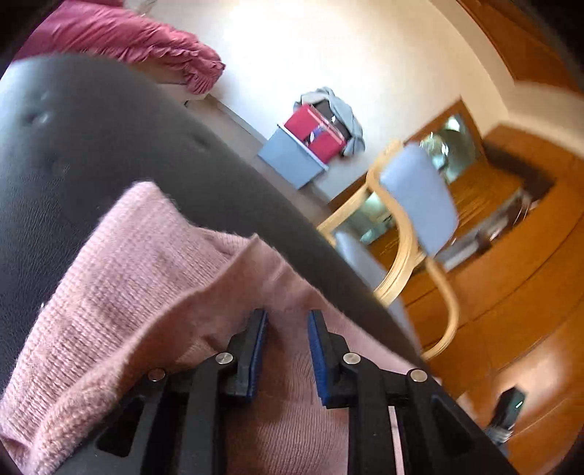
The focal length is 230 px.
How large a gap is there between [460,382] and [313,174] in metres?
1.893

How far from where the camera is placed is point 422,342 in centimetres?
123.8

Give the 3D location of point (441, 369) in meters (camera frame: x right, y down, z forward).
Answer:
(0.899, 0.663, 0.964)

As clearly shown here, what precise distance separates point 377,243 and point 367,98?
1737 millimetres

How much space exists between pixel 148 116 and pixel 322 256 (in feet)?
0.843

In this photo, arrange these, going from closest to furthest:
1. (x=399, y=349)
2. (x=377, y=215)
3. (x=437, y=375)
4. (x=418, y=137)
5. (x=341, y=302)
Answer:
1. (x=341, y=302)
2. (x=399, y=349)
3. (x=437, y=375)
4. (x=418, y=137)
5. (x=377, y=215)

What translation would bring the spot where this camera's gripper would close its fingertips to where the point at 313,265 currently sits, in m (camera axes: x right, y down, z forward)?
(0.028, -0.025, 0.108)

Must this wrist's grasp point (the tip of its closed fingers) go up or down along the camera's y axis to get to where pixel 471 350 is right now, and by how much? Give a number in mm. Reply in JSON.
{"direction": "down", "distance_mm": 498}

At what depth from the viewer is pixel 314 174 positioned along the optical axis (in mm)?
1868

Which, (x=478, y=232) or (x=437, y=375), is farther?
(x=478, y=232)

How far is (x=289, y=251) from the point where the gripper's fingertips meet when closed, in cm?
9.7

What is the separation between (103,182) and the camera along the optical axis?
4.07 inches

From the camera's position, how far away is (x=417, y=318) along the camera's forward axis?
1.399 metres

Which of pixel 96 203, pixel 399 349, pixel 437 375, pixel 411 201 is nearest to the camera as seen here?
pixel 96 203

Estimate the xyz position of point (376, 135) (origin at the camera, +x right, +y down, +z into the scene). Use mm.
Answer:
(879, -1189, 1877)

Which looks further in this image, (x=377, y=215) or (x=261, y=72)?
(x=377, y=215)

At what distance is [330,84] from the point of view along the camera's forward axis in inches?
64.65

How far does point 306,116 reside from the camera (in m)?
1.553

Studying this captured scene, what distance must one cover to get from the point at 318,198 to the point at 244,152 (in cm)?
97.5

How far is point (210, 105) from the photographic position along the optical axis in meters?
1.746

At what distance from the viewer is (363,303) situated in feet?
0.920

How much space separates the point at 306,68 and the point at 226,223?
2.221 metres

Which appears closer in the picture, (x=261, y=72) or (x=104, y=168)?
(x=104, y=168)

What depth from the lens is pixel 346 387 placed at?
2.59 inches

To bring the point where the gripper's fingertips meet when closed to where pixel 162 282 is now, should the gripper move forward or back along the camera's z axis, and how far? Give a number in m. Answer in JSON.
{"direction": "back", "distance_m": 0.039}

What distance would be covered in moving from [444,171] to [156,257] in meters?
2.910

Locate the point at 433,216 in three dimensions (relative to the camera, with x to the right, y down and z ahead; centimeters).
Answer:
(53.7, -14.4, 69.8)
